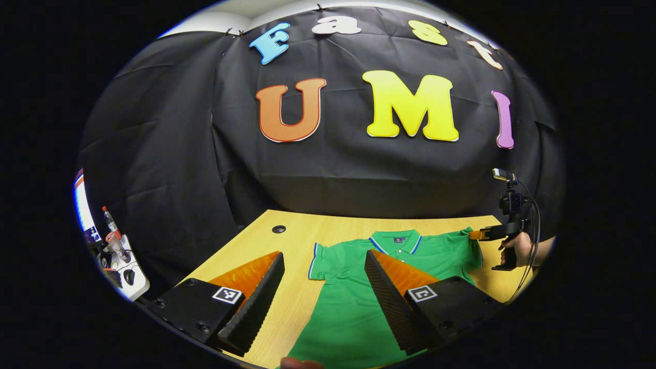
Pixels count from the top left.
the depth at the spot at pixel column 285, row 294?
Maybe 27cm.
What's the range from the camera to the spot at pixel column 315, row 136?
I'd estimate 57cm.
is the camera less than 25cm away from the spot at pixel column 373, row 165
no
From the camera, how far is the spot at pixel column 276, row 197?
About 69cm.
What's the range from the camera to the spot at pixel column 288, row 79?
Somewhere near 54cm.
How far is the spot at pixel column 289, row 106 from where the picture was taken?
Looks like 57cm.
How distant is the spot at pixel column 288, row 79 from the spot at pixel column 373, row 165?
Close to 52cm.
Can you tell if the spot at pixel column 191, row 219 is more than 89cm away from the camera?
no
